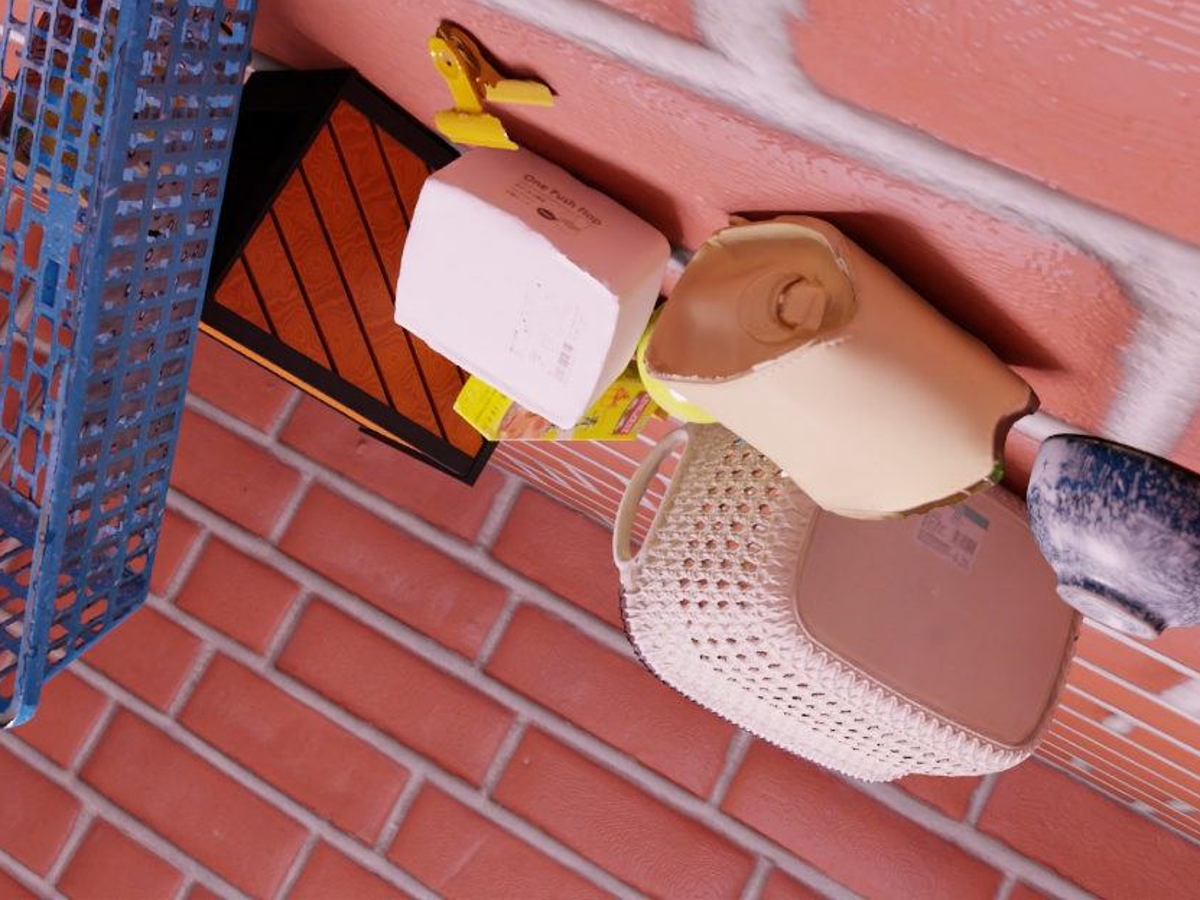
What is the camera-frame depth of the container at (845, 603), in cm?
72.9
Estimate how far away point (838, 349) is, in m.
0.483
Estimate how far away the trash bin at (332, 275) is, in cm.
71.5
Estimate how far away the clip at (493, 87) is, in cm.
51.8
